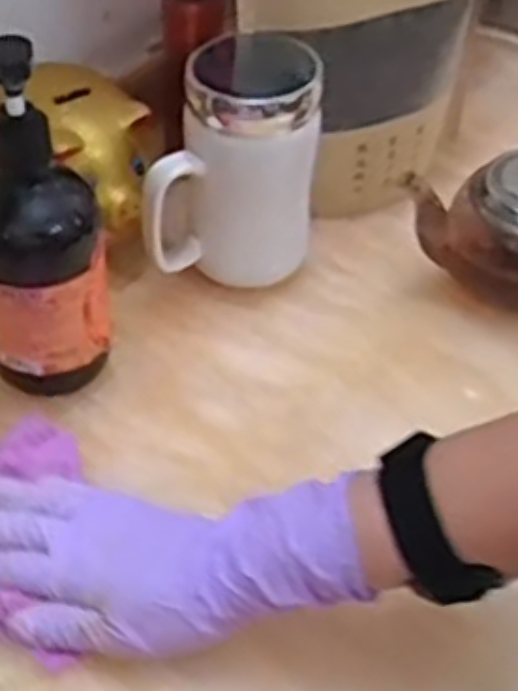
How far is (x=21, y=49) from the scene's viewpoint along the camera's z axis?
1.598 ft

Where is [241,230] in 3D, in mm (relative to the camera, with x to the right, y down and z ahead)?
(-12, -69, 658)

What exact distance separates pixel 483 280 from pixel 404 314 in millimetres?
50

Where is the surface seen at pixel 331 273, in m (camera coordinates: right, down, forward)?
(0.046, -0.046, 0.703)

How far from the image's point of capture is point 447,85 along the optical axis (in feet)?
2.402

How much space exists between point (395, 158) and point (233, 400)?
0.719 feet

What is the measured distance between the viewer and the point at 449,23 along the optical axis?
69.2cm

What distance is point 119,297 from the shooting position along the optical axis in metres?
0.690

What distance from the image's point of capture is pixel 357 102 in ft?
2.250

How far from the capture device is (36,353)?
0.568 m

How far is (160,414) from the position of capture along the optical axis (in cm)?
60.5

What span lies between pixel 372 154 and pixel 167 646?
386 millimetres

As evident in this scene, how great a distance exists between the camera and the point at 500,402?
63.1 cm

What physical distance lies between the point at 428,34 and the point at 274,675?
1.369ft

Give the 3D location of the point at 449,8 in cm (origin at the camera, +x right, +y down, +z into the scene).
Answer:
(11.4, -20.2, 68.3)

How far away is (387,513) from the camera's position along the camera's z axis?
0.419 metres

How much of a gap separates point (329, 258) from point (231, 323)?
93mm
